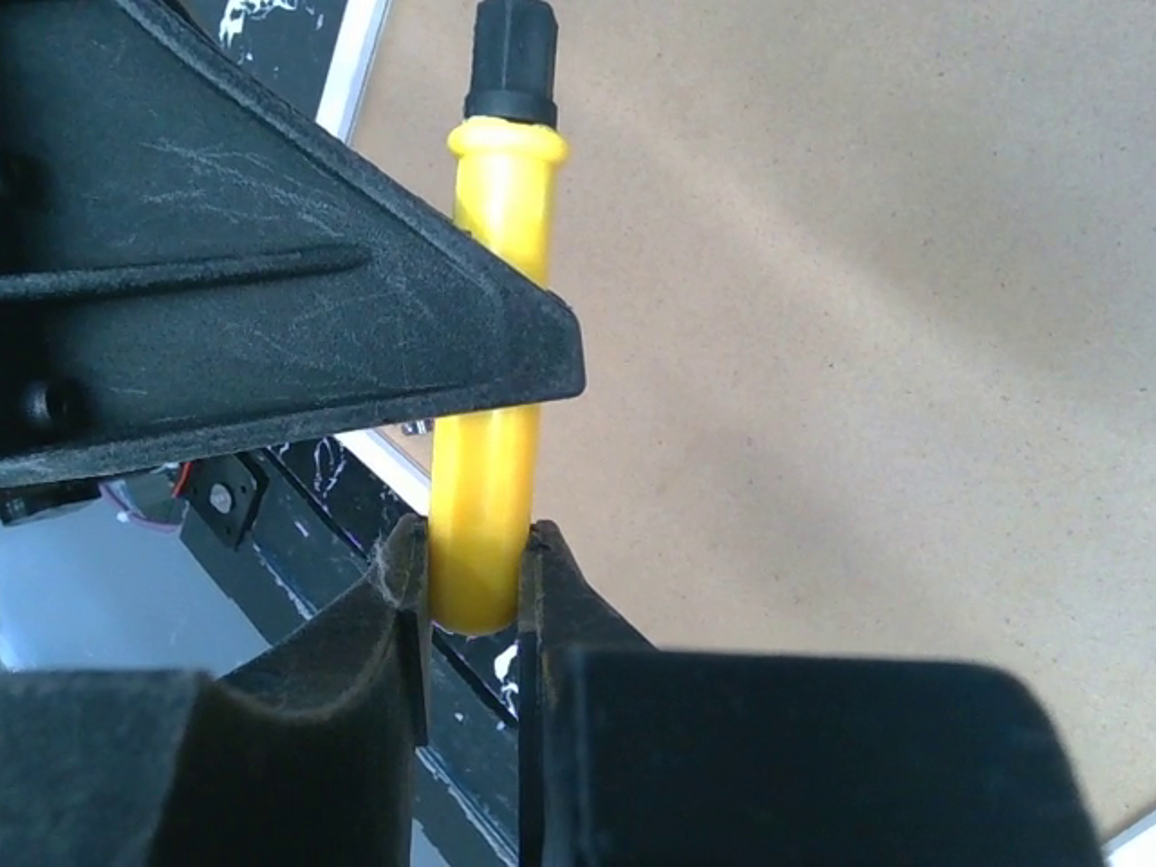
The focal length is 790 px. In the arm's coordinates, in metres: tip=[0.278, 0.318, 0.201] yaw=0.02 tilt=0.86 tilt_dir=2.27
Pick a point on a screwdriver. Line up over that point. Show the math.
Screwdriver: at (508, 149)
Spot straight below the gripper: (772, 398)
Offset right in the image ~ 0.015 m, ignoring height (the point only appears left of the landing spot because of the viewpoint)
Offset up in the image ~ 0.067 m
Image right, in the arm's axes = (cos(yaw), sin(yaw)) = (cos(0.02), sin(0.02)) = (1.000, 0.020)
Image up, in the arm's axes = (-sin(yaw), cos(yaw)) = (-0.020, 1.000)
Move = offset right * image right + offset up * image up = 0.015 * (1.000, 0.020) + 0.067 * (-0.020, 1.000) = (0.014, 0.067) m
New position = tip + move = (0.278, 0.318) + (0.014, 0.067) = (0.292, 0.385) m
Distance to move = sqrt(0.014**2 + 0.067**2) = 0.068 m
Lined up before the move (within 0.02 m)? 0.068 >= 0.02, so no
